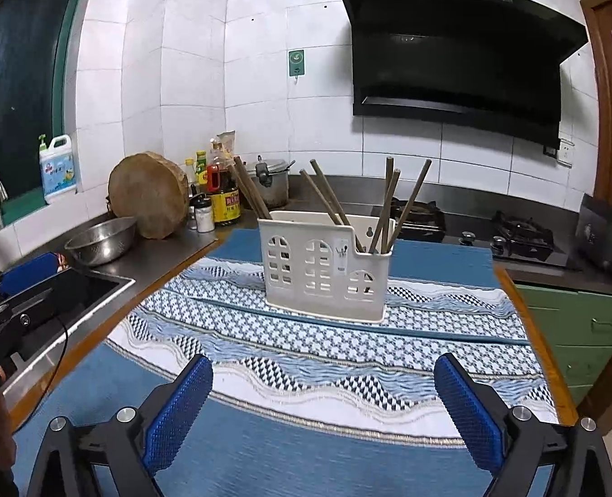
What is the depth value of the round wooden chopping block at (148, 194)? In centimeters, please.
81.2 cm
Would you say the sink at (100, 308) or the cloth at (303, 482) is farther from the camera?
the sink
I'd like the distance from the camera to the surface at (520, 217). In centimeters, please.
85.6 cm
